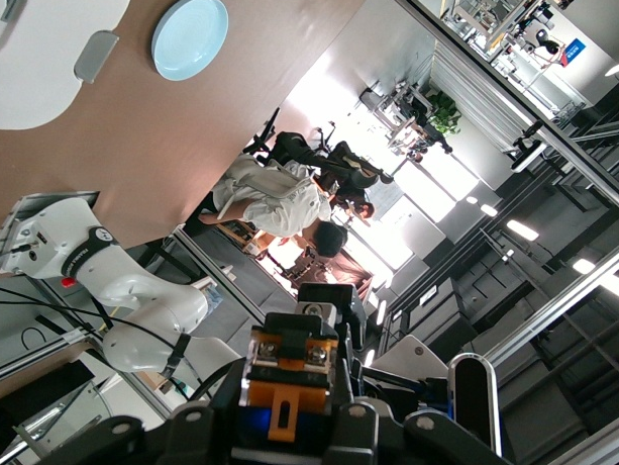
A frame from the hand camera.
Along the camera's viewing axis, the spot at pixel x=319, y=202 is 2.22 metres out.
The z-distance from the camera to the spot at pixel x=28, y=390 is 1.64 metres.
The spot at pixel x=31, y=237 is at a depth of 0.83 metres.
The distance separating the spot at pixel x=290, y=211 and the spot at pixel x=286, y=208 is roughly 0.03 metres.
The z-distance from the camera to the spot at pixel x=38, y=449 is 1.71 metres.
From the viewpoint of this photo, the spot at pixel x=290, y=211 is 2.12 metres away.
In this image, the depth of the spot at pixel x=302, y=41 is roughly 1.20 metres.
